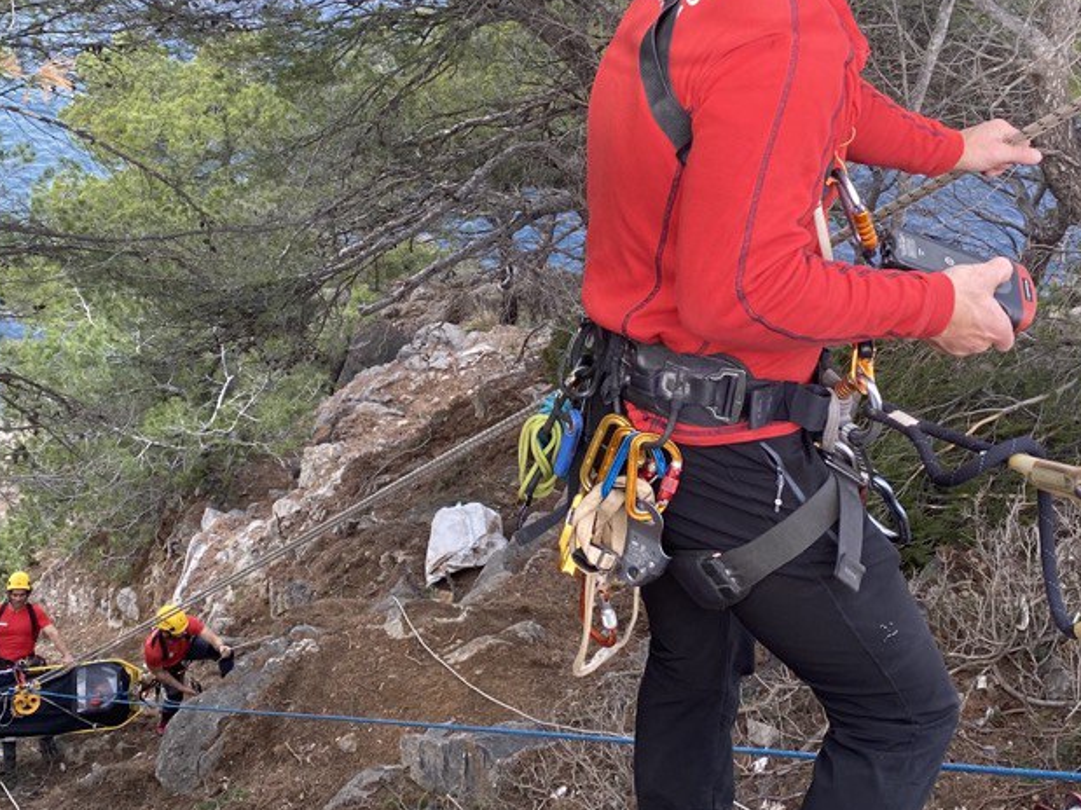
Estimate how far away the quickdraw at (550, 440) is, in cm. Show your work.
Opposite edges: (556, 390), (531, 504)
Real span ≈ 23.9 cm
Apparent span = √((556 − 531)² + (504 − 390)²) = 117 px
Focal length ≈ 1390 px
Distance = focal length × real span / apparent span = 1390 × 23.9 / 117 = 283.9 cm
